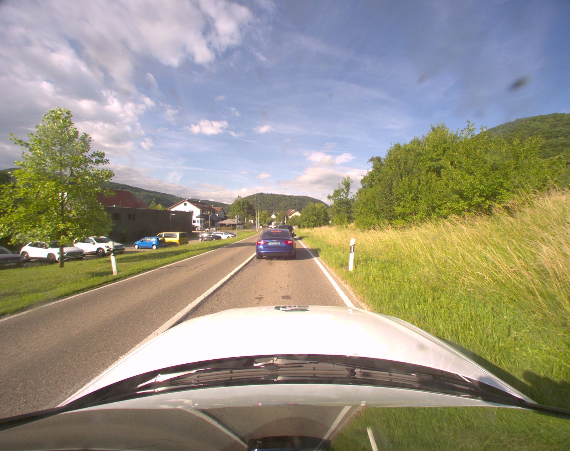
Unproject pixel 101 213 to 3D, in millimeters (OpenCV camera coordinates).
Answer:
(-10802, -608, 12297)

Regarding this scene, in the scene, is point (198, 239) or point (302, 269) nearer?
point (302, 269)

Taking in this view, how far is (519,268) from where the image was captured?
3.48m

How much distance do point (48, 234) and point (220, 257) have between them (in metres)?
7.48

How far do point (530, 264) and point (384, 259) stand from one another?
12.8 ft

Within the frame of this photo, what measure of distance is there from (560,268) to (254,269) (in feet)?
22.3

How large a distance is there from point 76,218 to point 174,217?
35.1 m

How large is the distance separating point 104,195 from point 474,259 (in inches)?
663

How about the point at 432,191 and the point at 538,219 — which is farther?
the point at 432,191

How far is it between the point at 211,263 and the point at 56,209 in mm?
8244

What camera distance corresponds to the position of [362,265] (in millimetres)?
6768

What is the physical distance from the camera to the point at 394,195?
1369 centimetres

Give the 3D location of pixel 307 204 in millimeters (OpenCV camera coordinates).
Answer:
(4260, -4590, 48886)

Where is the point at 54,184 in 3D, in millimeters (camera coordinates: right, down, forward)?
(-10561, -1773, 9614)

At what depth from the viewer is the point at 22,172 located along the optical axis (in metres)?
10.4

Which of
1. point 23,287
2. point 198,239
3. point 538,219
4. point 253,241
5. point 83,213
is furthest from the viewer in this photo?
point 198,239

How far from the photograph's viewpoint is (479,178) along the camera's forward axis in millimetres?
7990

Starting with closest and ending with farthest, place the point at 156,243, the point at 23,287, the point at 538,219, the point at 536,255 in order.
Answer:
the point at 536,255 < the point at 538,219 < the point at 23,287 < the point at 156,243

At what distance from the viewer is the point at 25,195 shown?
10709 mm

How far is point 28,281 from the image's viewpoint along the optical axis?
23.3ft

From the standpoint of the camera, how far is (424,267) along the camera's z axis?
535cm

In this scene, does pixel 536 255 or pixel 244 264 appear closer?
pixel 536 255

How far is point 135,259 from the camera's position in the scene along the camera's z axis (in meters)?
12.2
